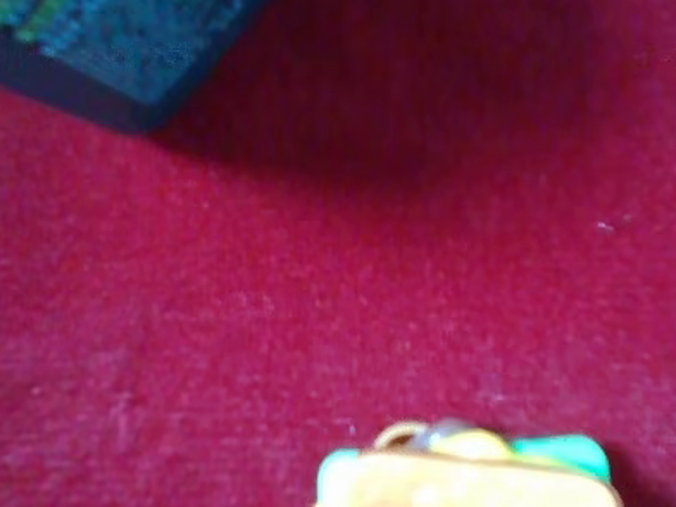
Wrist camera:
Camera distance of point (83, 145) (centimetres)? Somewhere near 21.3 cm.
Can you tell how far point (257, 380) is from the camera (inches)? The camera is 8.1 in from point (257, 380).
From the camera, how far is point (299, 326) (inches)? 8.1 in from the camera.
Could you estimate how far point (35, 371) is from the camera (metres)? The depth is 0.213 m.
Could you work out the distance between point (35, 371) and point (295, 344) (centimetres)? Roughly 5.3 cm in a straight line.
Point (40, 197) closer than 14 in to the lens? Yes.
